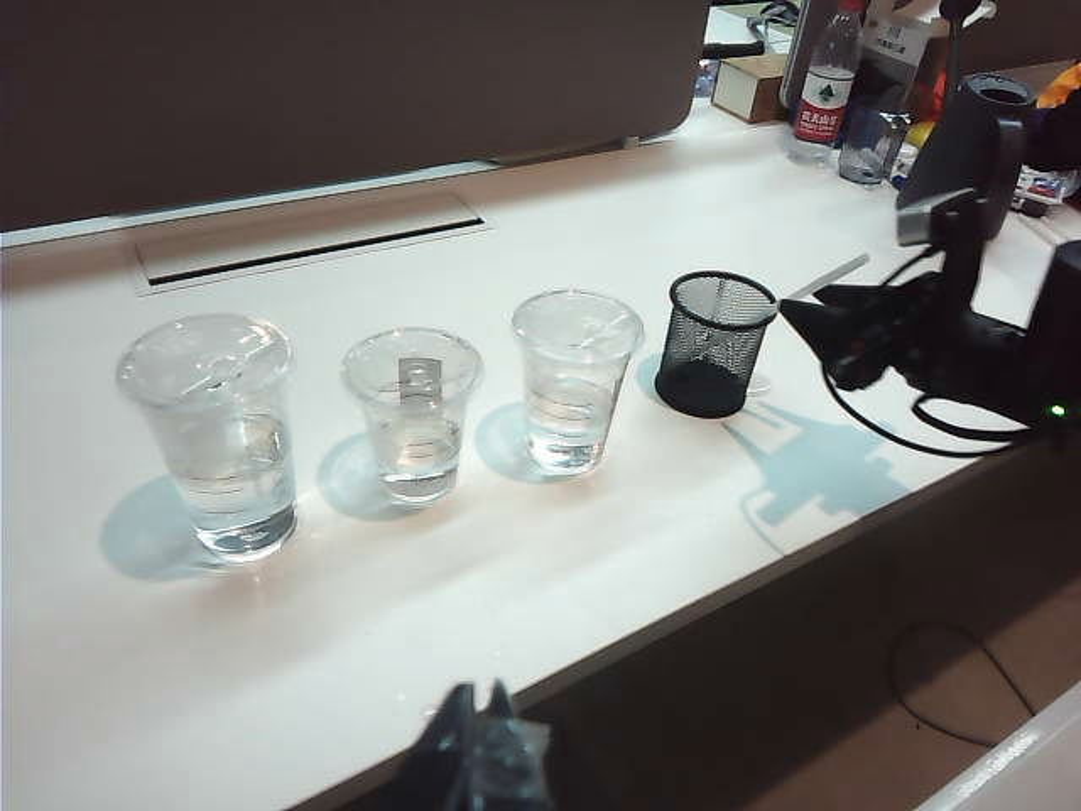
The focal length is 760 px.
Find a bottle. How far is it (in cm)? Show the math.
Location: (835, 59)
Edges: (806, 74), (850, 87)
Size in the image = √((850 − 806)² + (87 − 74)²) = 46 px
Physical size ≈ 6.4 cm
Distance = focal length × physical size / size in the image = 760 × 6.4 / 46 = 105.7 cm
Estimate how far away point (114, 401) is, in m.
0.639
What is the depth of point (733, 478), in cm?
62.2
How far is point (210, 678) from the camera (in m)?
0.456
